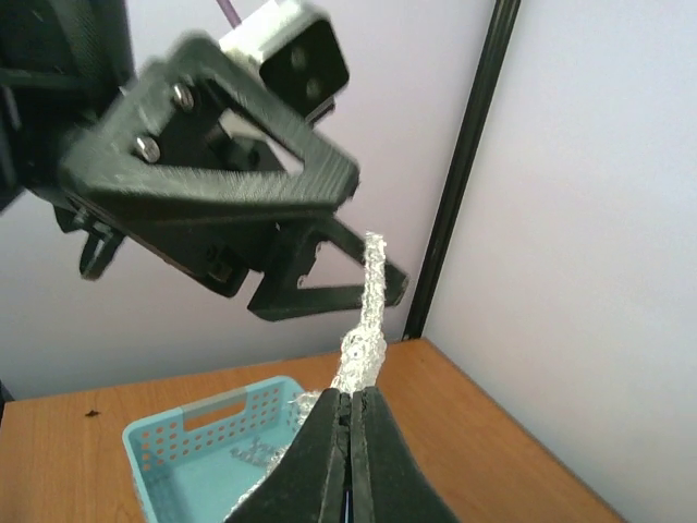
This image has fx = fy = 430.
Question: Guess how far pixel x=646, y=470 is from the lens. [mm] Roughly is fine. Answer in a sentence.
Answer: It's about 566mm away.

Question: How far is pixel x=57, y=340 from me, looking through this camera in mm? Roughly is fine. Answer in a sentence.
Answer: I'd estimate 601mm.

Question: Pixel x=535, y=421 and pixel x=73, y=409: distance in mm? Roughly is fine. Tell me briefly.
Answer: roughly 696mm

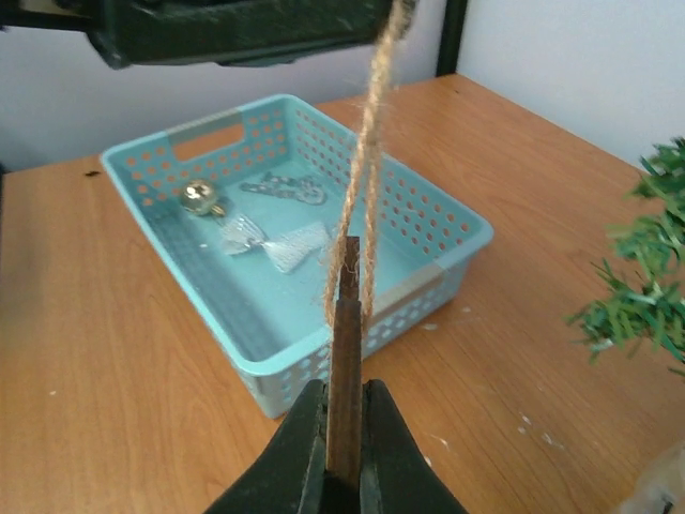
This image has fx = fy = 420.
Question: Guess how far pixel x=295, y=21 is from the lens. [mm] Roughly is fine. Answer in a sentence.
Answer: It's about 87mm away.

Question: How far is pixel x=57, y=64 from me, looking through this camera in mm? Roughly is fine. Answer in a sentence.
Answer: I'd estimate 508mm.

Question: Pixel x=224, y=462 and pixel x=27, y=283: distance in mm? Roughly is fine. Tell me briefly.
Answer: roughly 263mm

